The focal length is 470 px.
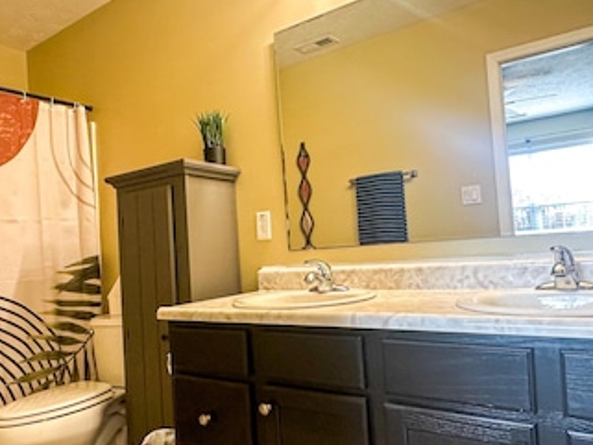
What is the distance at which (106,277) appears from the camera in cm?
264

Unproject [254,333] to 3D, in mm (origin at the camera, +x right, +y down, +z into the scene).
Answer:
(-123, 327, 1363)

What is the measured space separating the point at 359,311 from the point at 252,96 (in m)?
1.18

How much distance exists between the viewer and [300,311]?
1284mm

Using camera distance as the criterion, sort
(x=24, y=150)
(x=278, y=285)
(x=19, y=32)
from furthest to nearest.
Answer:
(x=19, y=32), (x=24, y=150), (x=278, y=285)

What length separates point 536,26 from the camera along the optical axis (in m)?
1.43

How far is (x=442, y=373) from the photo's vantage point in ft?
3.51

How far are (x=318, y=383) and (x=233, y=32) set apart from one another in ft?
5.16

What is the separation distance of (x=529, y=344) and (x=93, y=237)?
231 cm

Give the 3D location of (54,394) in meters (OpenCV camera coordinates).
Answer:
(-1.06, 0.76, 2.04)

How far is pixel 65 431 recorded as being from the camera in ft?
6.10

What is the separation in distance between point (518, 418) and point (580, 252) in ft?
2.00

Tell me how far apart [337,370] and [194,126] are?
1465 millimetres

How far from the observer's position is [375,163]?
173 cm

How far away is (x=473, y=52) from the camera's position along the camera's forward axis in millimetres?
1536

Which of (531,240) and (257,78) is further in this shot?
(257,78)

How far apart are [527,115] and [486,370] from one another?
822mm

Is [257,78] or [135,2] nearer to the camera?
[257,78]

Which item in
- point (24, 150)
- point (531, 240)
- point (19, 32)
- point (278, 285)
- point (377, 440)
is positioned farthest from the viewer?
point (19, 32)

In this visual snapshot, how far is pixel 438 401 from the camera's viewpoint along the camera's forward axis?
1.07 metres

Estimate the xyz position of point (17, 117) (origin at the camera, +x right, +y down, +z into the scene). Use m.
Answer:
(-1.38, -0.52, 2.36)

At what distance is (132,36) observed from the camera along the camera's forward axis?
2497 mm

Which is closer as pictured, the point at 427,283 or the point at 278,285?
the point at 427,283
